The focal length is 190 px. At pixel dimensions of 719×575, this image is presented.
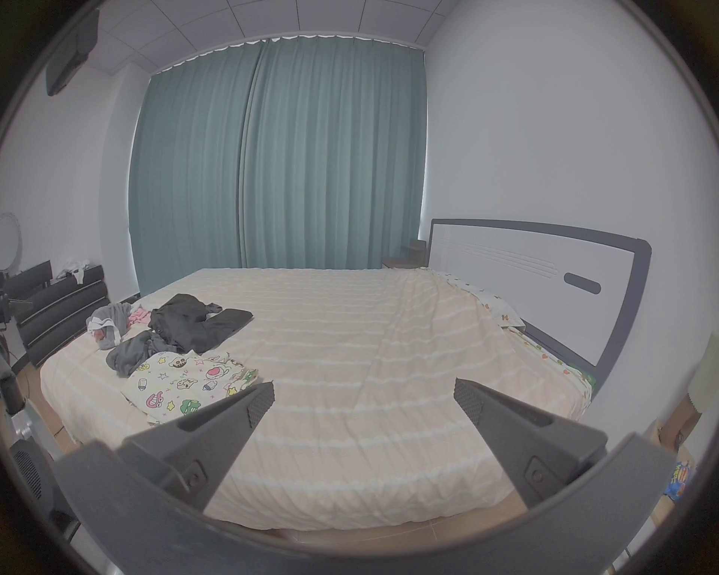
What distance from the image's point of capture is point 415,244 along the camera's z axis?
1816mm

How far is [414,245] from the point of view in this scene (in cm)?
183.2

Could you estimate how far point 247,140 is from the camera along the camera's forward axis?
4.421 ft

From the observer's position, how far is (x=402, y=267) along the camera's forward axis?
1.693 metres

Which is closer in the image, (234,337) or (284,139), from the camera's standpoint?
(234,337)

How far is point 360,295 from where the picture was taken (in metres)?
1.002

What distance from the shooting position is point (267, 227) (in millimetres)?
1681

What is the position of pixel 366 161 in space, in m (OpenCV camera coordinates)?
(0.068, -1.167, 1.596)

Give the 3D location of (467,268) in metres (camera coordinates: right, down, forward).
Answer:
(0.677, -0.117, 1.117)

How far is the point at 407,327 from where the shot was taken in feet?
2.258

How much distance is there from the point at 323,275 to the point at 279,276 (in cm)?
31.0

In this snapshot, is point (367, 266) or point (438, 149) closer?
point (438, 149)

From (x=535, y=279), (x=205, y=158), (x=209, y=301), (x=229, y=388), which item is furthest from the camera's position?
(x=205, y=158)

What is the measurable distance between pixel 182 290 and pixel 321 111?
1.841 metres

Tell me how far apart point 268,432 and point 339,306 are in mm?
601

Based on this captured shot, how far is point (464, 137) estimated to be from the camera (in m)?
1.038

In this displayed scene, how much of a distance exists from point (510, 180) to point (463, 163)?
1.612ft

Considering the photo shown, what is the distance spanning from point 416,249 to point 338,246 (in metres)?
0.728

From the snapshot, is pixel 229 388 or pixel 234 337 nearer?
pixel 229 388

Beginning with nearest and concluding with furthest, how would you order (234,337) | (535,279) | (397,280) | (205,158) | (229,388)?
(229,388), (234,337), (535,279), (397,280), (205,158)

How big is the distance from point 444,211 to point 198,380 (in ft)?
5.516

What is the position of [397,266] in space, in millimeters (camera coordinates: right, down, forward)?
(341, -191, 1713)

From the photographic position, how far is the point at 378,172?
1.664m
